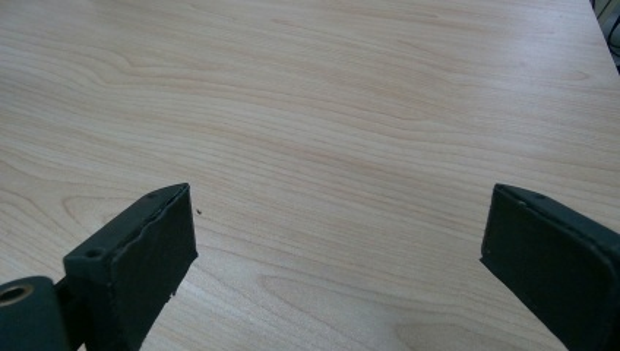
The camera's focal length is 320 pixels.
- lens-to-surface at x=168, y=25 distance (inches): 11.2
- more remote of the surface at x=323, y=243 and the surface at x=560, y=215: surface at x=323, y=243
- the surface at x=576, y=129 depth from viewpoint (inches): 7.5
